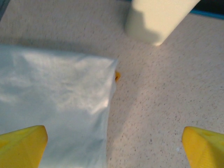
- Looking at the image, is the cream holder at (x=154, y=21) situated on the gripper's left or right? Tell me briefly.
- The cream holder at (x=154, y=21) is positioned to the gripper's right.
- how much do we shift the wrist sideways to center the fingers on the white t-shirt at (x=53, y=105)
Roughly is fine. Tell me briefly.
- Taken left-right from the claw, the white t-shirt at (x=53, y=105) is located 0.10m to the left.
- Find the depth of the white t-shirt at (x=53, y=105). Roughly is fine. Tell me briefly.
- The depth of the white t-shirt at (x=53, y=105) is 0.21m.
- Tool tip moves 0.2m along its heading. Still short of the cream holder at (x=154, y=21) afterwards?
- yes
